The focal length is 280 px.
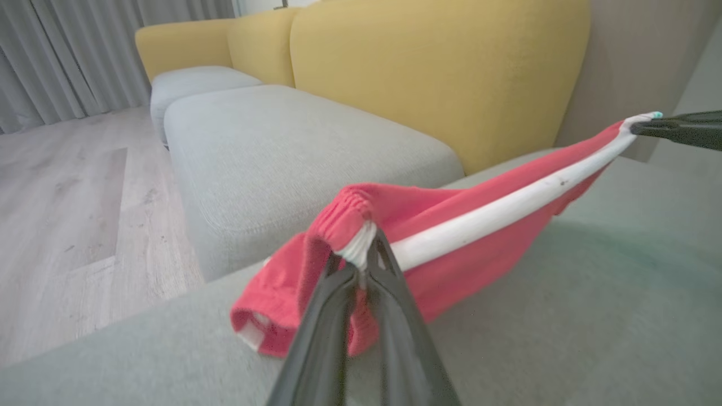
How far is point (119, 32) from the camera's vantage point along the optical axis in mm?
2322

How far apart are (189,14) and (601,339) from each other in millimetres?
3600

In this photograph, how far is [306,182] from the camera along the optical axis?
0.478m

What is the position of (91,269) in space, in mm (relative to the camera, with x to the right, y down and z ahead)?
(-824, 165, 805)

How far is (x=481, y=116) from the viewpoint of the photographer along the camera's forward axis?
1.985ft

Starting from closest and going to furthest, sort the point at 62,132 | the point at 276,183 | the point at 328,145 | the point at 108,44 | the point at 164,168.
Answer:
the point at 276,183, the point at 328,145, the point at 164,168, the point at 62,132, the point at 108,44

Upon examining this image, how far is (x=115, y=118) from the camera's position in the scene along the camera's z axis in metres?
2.260

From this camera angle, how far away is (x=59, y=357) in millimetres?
207

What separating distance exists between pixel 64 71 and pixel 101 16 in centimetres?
57.7

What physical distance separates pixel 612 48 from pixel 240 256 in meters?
0.911

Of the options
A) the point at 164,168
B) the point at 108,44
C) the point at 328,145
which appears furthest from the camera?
the point at 108,44

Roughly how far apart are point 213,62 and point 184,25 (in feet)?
1.069

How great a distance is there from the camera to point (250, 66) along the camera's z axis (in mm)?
1778

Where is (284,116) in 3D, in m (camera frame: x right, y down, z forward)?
(-0.210, -0.273, 0.755)

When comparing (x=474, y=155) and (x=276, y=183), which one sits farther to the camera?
(x=474, y=155)

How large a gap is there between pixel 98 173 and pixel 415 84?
1.646 metres

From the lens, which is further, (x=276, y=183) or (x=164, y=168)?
(x=164, y=168)

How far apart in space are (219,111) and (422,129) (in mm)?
619

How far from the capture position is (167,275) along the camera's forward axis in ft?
2.555

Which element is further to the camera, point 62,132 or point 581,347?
point 62,132

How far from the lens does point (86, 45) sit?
2.228m

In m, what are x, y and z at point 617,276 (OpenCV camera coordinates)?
(0.232, 0.056, 0.240)

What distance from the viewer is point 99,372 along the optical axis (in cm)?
19.5
